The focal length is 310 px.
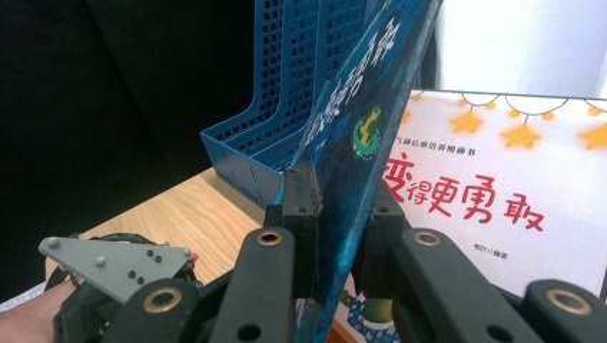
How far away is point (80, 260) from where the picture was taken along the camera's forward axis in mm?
183

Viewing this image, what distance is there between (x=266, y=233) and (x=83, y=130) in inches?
46.83

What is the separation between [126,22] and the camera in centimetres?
101.3

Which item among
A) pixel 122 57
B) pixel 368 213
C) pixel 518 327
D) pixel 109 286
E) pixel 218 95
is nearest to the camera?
pixel 518 327

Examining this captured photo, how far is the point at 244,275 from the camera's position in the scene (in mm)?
62

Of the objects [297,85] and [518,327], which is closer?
[518,327]

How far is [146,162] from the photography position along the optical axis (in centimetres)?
117.8

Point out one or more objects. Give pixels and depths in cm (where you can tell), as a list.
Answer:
- blue file rack [287, 86]: 50.4 cm
- white title page [501, 199]

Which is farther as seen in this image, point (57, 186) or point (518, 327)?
point (57, 186)

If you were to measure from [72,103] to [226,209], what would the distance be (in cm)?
84.4

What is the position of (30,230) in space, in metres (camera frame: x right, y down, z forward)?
(-0.885, 0.192, 1.006)

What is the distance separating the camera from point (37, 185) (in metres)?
0.98

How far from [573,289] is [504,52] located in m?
1.84

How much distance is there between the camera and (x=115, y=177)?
3.677 feet

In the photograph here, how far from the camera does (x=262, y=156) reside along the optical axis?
1.380ft

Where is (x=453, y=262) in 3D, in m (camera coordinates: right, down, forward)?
(0.032, 0.019, 0.065)

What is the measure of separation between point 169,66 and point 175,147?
1.012 ft

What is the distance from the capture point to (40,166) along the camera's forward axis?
3.181 feet
